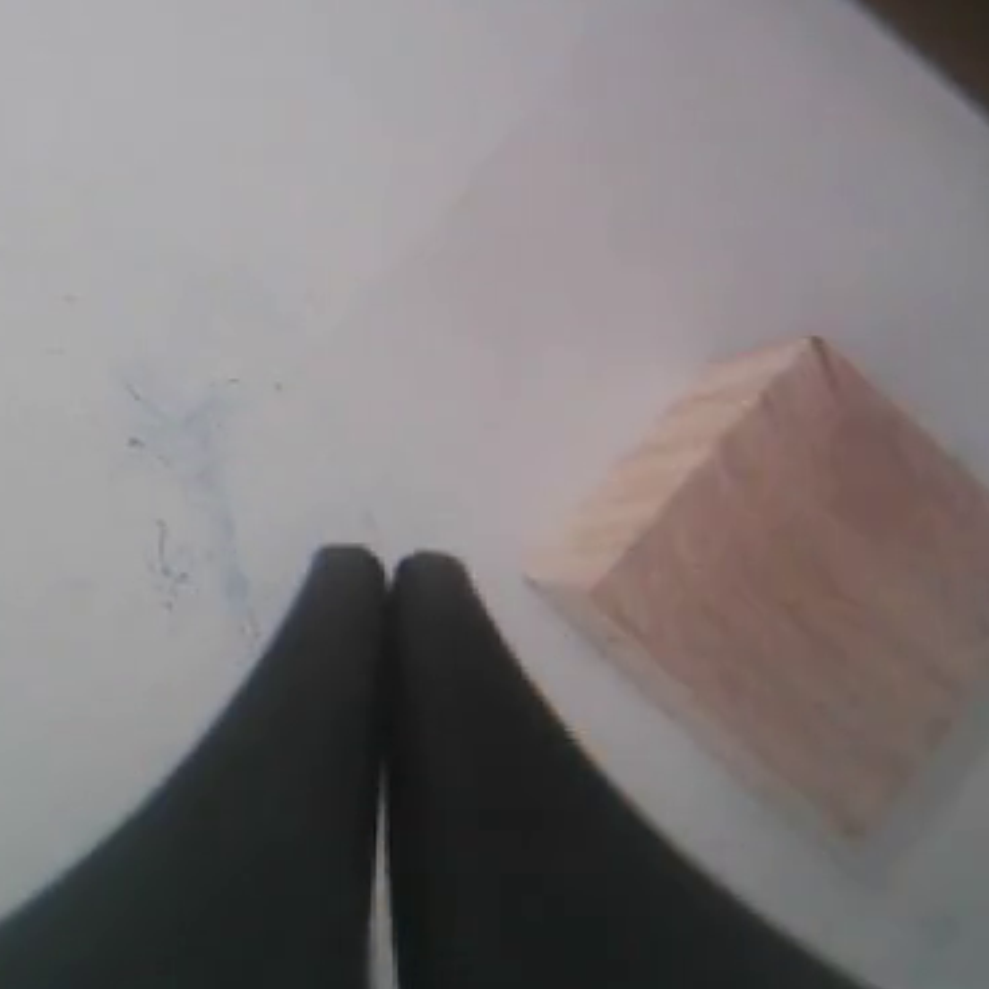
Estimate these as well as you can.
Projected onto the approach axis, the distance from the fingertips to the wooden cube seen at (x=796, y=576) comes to 0.085 m.
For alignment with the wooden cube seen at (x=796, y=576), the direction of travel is right.
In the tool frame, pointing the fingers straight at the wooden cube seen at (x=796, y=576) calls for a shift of 0.068 m to the right and 0.046 m down.
